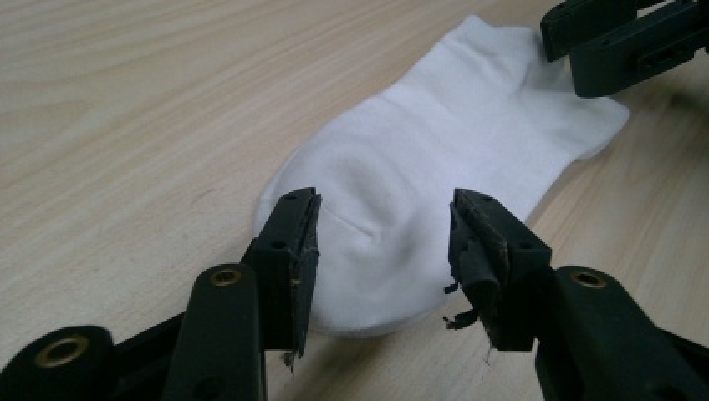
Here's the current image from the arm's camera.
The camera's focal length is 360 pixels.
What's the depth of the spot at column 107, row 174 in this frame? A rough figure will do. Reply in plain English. The estimated depth of the spot at column 107, row 174 from the camera is 12 cm.
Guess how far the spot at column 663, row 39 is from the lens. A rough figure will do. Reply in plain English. The spot at column 663, row 39 appears at a camera distance of 14 cm.
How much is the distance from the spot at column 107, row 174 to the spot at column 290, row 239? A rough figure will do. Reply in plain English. A string stretched from the spot at column 107, row 174 to the spot at column 290, row 239 would measure 9 cm.
